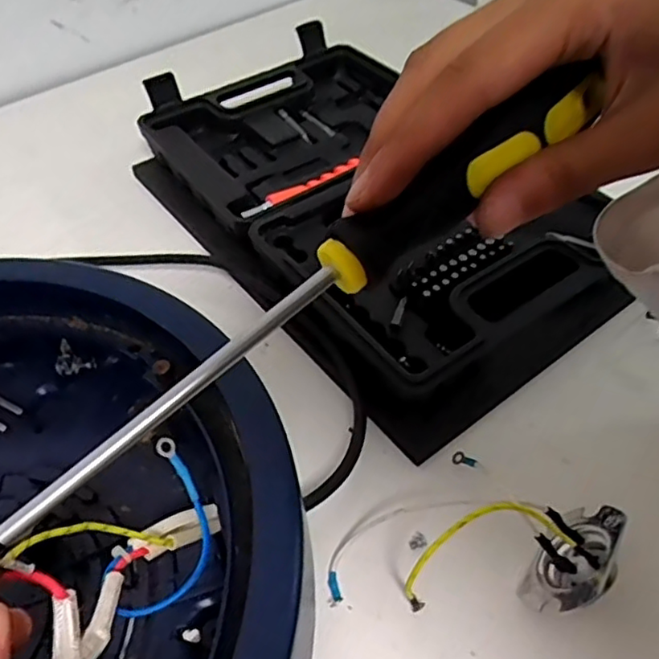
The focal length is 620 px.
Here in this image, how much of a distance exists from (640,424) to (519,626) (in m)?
0.139

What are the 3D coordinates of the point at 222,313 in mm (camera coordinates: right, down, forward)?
(-74, -11, 423)

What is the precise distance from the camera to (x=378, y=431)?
0.342 meters

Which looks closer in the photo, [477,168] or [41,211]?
[477,168]

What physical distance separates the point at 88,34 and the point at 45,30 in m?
0.042

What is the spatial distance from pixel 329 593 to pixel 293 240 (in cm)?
21.8

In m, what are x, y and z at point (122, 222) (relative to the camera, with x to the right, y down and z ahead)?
(-0.158, -0.082, 0.471)

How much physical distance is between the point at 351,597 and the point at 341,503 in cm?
4.6

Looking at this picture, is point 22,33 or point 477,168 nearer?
point 477,168

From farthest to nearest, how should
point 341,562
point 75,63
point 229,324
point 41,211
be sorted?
point 75,63, point 41,211, point 229,324, point 341,562

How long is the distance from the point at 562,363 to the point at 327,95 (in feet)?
1.043

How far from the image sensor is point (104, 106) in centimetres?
58.4

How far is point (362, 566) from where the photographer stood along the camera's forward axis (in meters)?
0.294

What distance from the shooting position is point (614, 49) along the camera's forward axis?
15.9cm

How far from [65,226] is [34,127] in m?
0.168

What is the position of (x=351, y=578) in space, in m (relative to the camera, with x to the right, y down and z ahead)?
(0.010, 0.117, 0.290)

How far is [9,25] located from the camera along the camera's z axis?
0.557 meters

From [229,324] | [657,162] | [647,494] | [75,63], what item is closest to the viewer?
[657,162]

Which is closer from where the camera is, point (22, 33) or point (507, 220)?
point (507, 220)

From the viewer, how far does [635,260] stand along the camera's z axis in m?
0.301

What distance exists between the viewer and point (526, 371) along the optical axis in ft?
1.168

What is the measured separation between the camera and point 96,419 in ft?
1.117

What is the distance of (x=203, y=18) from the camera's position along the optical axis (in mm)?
680
